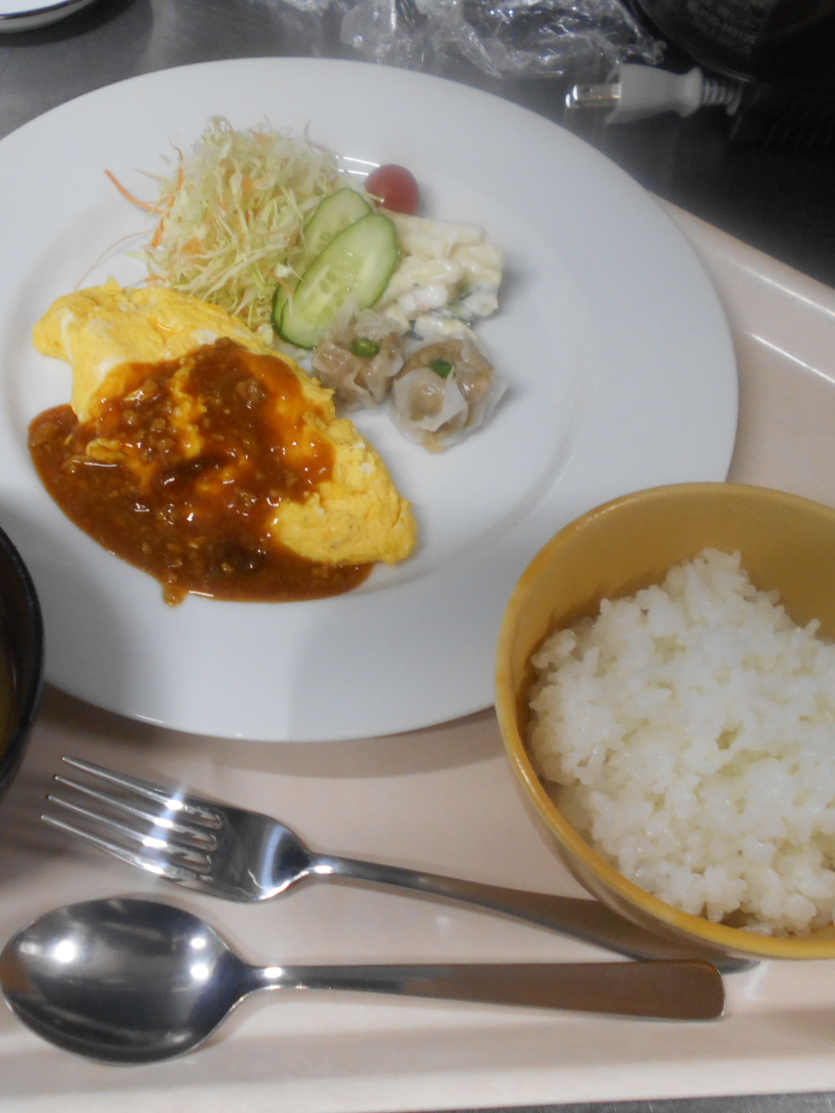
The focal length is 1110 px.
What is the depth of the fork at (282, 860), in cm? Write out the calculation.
Edge pixels: (53, 779), (746, 967)
Actual span ≈ 18.1 cm
Span in pixels = sqrt((746 - 53)^2 + (967 - 779)^2) = 718 px
Distance from the camera = focal length * actual span / span in pixels = 1110 * 18.1 / 718 = 28.0 cm
